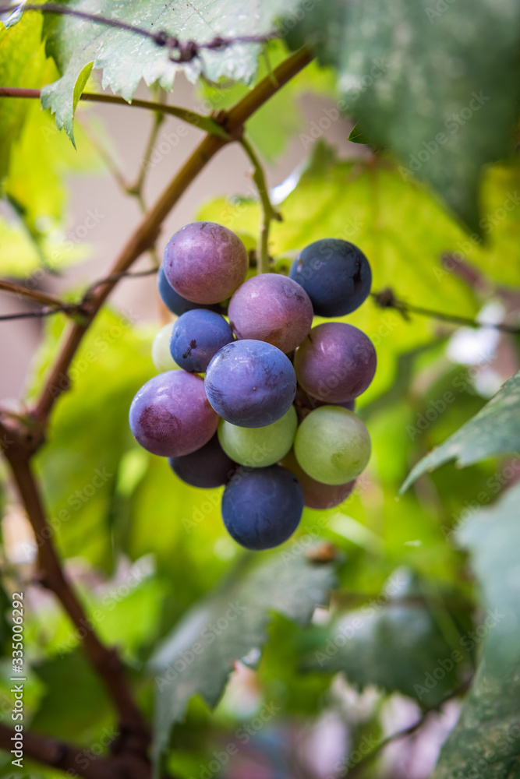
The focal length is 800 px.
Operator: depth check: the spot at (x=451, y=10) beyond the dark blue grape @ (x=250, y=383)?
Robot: no
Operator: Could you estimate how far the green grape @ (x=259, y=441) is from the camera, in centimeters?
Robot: 16.9 centimeters.
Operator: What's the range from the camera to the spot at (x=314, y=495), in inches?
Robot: Depth: 7.4 inches.
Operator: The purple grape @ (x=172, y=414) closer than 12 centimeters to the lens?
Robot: no
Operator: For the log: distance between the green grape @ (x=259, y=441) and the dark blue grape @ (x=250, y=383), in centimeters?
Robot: Roughly 2.1 centimeters in a straight line.
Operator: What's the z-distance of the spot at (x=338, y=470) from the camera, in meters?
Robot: Depth: 0.170 meters.
